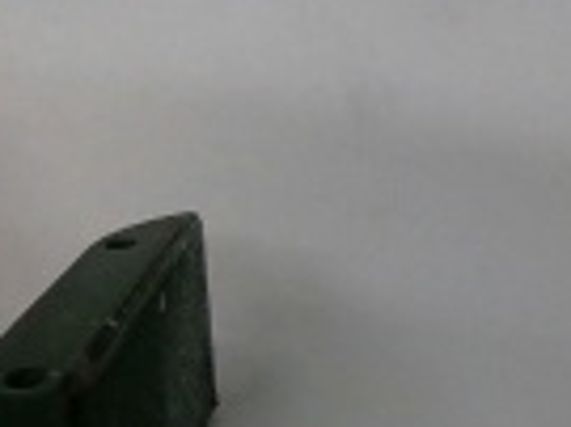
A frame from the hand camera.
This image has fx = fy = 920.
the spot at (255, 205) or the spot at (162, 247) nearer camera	the spot at (162, 247)
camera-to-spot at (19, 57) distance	13.8 cm
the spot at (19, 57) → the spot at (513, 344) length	8.0 cm
